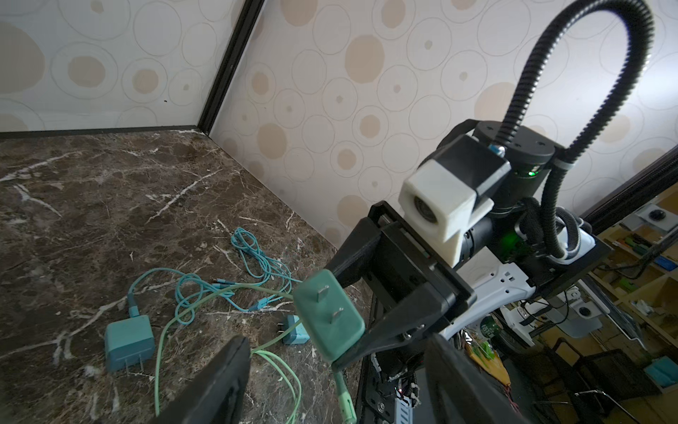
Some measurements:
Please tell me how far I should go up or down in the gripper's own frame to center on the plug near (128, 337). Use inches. 6.4 inches down
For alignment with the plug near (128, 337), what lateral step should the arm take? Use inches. 9.6 inches left
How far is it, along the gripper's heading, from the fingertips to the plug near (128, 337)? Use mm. ~123 millimetres
